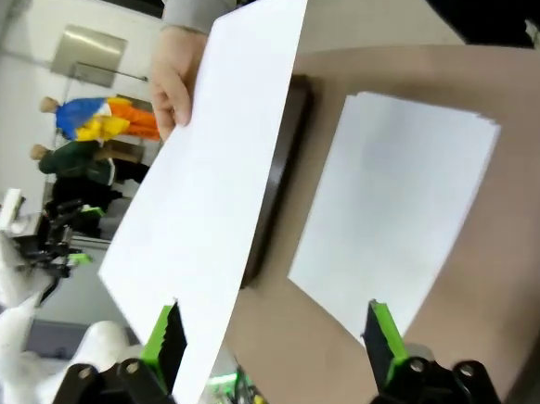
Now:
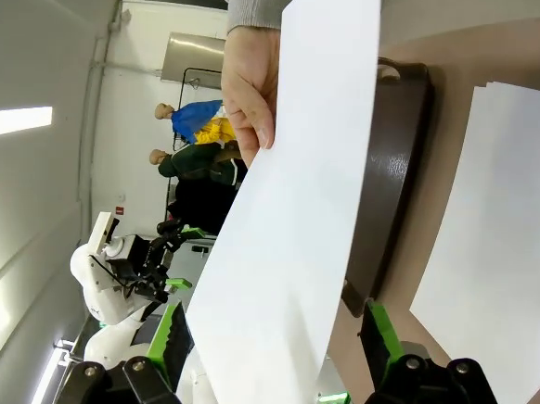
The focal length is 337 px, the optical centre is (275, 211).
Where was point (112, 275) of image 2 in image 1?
[17, 253]
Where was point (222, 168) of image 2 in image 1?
[99, 166]
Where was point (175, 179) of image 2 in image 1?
[53, 176]
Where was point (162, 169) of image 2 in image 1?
[42, 165]
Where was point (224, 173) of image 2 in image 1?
[101, 172]
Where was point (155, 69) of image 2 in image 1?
[45, 60]
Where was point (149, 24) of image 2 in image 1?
[48, 13]
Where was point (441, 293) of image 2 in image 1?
[314, 262]
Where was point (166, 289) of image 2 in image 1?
[70, 263]
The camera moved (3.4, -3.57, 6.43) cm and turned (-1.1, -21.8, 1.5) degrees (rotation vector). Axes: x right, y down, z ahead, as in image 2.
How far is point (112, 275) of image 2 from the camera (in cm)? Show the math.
Same point in image 1: (17, 253)
Lens distortion: too large to triangulate
Estimated depth ≈ 54.4 cm
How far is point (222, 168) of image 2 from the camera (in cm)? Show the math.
Same point in image 1: (99, 166)
Lens distortion: too large to triangulate
Estimated depth ≈ 342.6 cm
